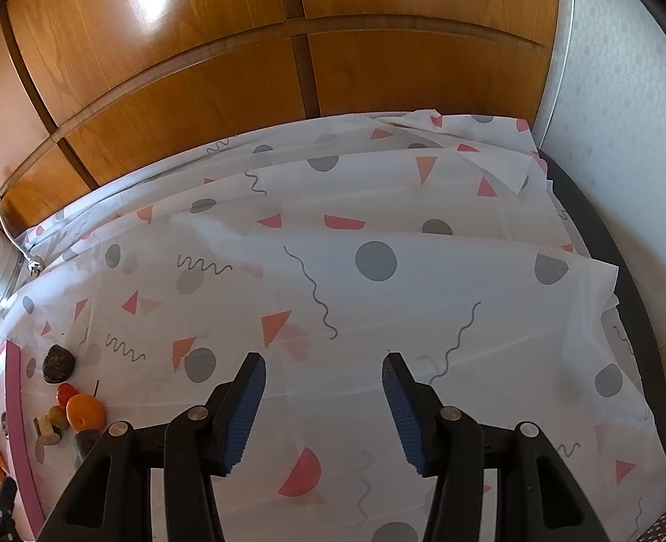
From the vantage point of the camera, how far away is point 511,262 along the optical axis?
17.3 centimetres

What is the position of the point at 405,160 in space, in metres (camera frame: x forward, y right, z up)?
(0.262, 0.074, 0.112)

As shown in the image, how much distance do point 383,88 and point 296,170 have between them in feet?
0.60

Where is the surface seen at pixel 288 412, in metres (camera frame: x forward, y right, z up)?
(0.175, -0.031, -0.097)

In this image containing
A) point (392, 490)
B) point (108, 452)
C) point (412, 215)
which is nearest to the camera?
point (108, 452)

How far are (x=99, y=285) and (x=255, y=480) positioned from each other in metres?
0.28

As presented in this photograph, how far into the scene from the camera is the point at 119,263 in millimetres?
265

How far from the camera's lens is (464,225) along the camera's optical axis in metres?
0.25

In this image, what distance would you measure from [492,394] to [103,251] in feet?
1.42

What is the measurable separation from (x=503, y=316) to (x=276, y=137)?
1.068ft

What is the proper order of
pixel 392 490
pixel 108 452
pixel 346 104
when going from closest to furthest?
pixel 108 452, pixel 392 490, pixel 346 104

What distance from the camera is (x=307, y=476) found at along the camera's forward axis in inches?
5.88

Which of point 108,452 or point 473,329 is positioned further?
point 473,329

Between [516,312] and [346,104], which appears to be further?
[346,104]

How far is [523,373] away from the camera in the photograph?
16.7 cm

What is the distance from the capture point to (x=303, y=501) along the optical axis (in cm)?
13.9

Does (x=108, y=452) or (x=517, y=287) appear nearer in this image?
(x=108, y=452)

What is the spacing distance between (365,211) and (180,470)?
247mm

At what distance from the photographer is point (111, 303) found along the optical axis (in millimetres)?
240

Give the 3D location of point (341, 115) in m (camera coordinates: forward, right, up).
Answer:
(0.331, 0.013, 0.204)

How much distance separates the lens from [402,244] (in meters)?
0.20

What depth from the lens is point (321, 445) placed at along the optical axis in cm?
16.1

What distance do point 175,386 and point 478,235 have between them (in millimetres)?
302
